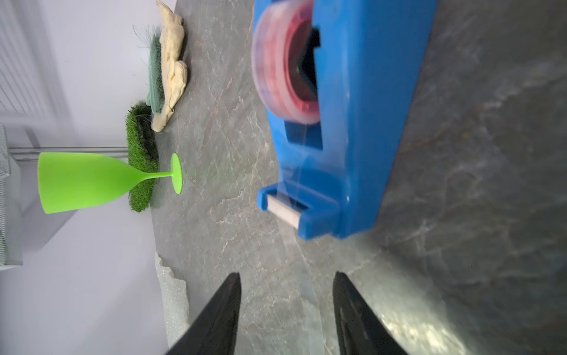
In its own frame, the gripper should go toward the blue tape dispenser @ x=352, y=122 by 2 cm right and 7 cm up.
